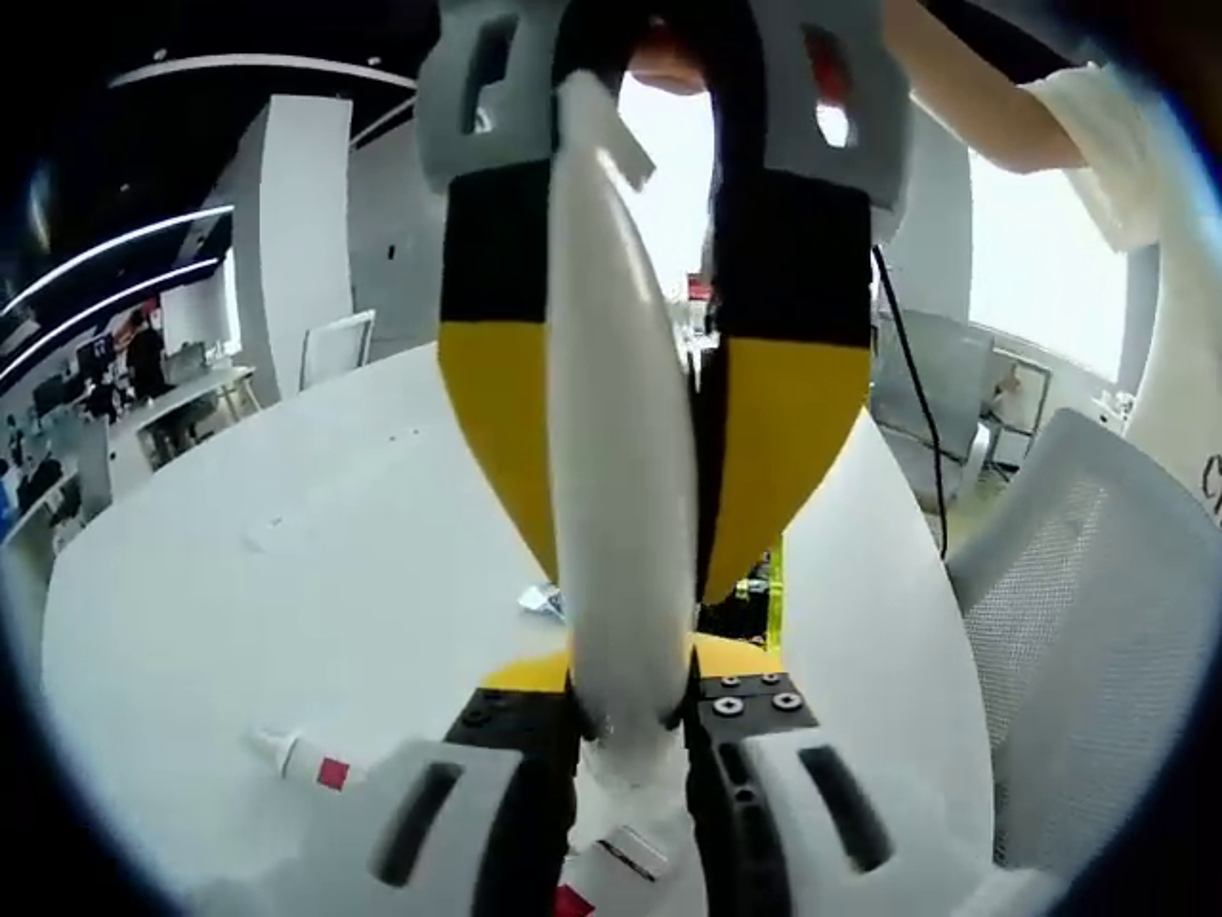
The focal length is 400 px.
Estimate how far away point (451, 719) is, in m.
0.159
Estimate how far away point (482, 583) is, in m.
0.252
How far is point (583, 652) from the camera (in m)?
0.060
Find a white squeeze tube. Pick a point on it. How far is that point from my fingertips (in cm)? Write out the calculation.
Where the fingertips would meet: pixel (611, 611), depth ≈ 12.4 cm
White squeeze tube: pixel (621, 449), depth ≈ 4.8 cm
Forward = object depth − fingertip depth = 4.8 − 12.4 = -7.6 cm
Right of the fingertips ≈ 0.3 cm
Down from the fingertips ≈ -5.1 cm
Total distance = √(forward² + right² + down²) = √((-7.6)² + 0.3² + (-5.1)²) = 9.2 cm
